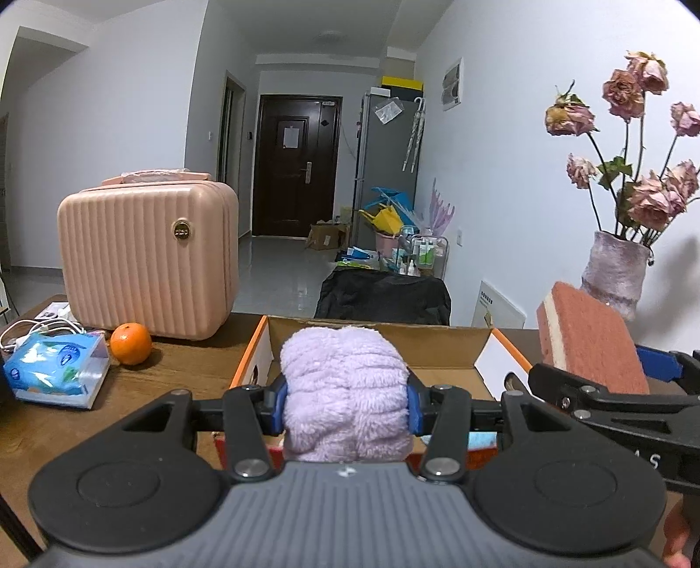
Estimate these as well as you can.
is the surface at (102, 325) behind the surface at (178, 112) depth-wise
Options: No | Yes
No
Looking at this photo, what's the depth of the surface at (411, 142)?
Options: 127cm | 1268cm | 274cm | 589cm
274cm
How far away from the viewer does the surface at (283, 53) sit?
Options: 562cm | 901cm | 218cm | 350cm
350cm
I need the actual distance from the surface at (247, 84) to the surface at (283, 53), not the on-screen one.
Options: 135cm | 70cm | 36cm | 261cm
70cm
Is the surface at (460, 291) located more distant from the camera compared to the surface at (247, 84)?
Options: Yes | No
No
distance from camera to the surface at (115, 135)?
Options: 82cm | 131cm | 208cm | 52cm
208cm
